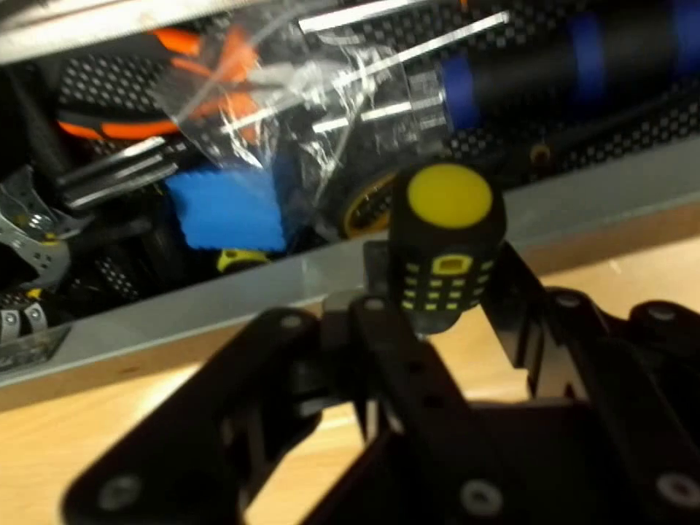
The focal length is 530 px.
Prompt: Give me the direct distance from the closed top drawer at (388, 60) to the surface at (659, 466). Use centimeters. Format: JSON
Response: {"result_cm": null}

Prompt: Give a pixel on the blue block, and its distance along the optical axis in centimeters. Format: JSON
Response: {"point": [227, 208], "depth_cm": 31.8}

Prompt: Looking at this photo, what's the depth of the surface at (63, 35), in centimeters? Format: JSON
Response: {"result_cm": 26.9}

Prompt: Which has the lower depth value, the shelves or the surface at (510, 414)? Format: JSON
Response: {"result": null}

